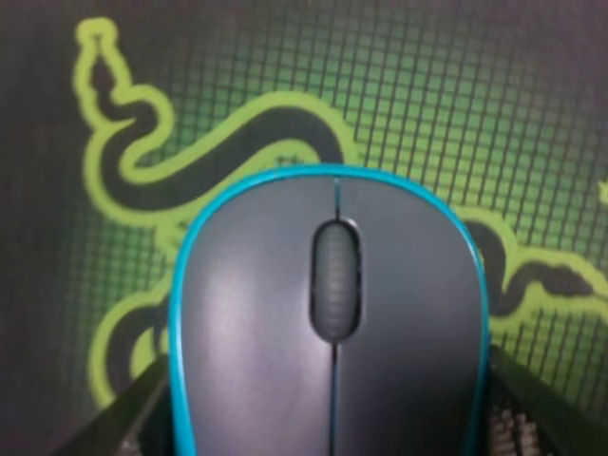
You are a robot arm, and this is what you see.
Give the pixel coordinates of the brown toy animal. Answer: No brown toy animal visible.
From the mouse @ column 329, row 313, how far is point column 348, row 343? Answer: 0.6 cm.
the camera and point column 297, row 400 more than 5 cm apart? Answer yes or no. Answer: Yes.
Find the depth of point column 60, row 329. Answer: 15.0 cm.
